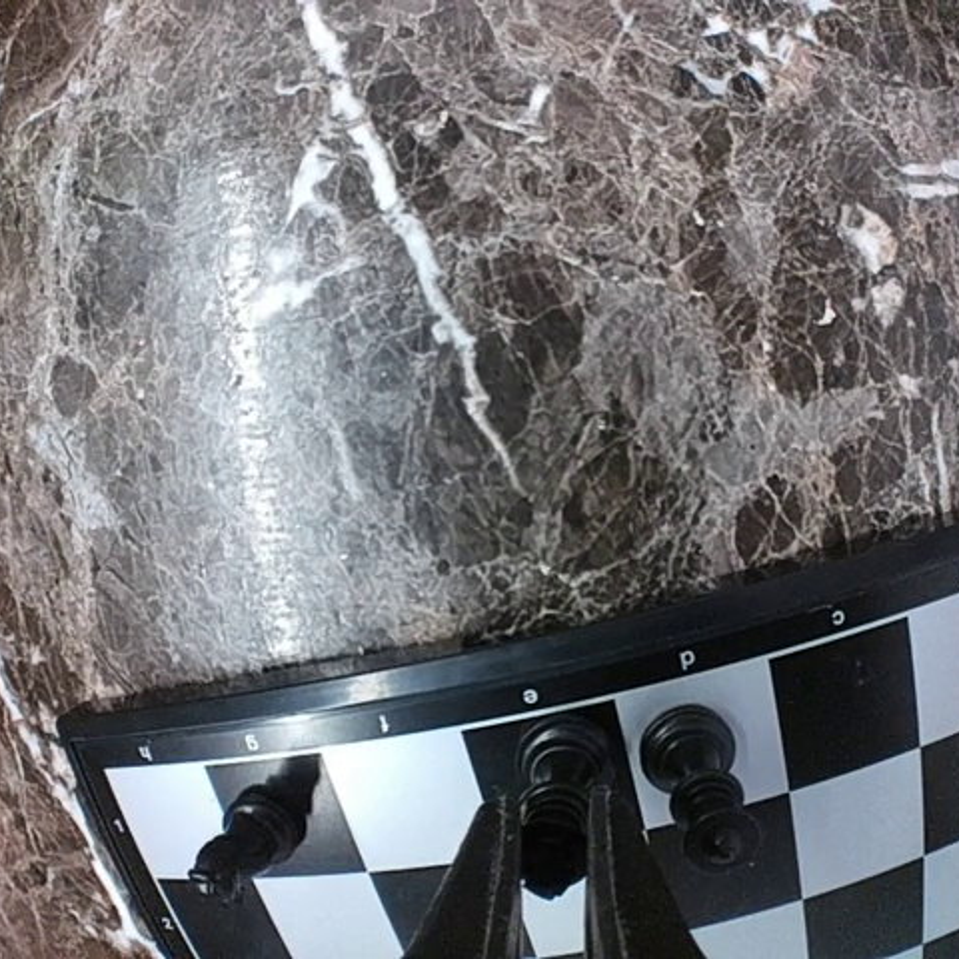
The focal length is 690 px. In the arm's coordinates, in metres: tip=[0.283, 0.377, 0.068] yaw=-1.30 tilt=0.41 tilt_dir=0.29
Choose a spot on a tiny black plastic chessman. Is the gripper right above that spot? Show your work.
Tiny black plastic chessman: at (686, 744)
Where the gripper would land: (554, 750)
Error right in the image ~ 0.025 m
Error up in the image ~ 0.003 m
Image right, in the arm's axes = (cos(yaw), sin(yaw)) = (cos(-1.30), sin(-1.30)) = (0.267, -0.964)
Image up, in the arm's axes = (-sin(yaw), cos(yaw)) = (0.964, 0.267)
Move = error right * image right + error up * image up = 0.025 * (0.267, -0.964) + 0.003 * (0.964, 0.267) = (0.010, -0.023) m
Goal = tip + move = (0.283, 0.377) + (0.010, -0.023) = (0.293, 0.354) m
Distance to move = sqrt(0.010**2 + (-0.023)**2) = 0.025 m
Lined up (within 0.02 m)? 0.025 >= 0.02, so no
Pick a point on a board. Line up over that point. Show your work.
Board: at (892, 684)
Where the gripper would land: (554, 750)
Error right in the image ~ 0.072 m
Error up in the image ~ 0.007 m
Image right, in the arm's axes = (cos(yaw), sin(yaw)) = (cos(-1.30), sin(-1.30)) = (0.267, -0.964)
Image up, in the arm's axes = (-sin(yaw), cos(yaw)) = (0.964, 0.267)
Move = error right * image right + error up * image up = 0.072 * (0.267, -0.964) + 0.007 * (0.964, 0.267) = (0.026, -0.068) m
Goal = tip + move = (0.283, 0.377) + (0.026, -0.068) = (0.309, 0.309) m
Distance to move = sqrt(0.026**2 + (-0.068)**2) = 0.073 m
Lined up to begin with (within 0.02 m)? 0.073 >= 0.02, so no
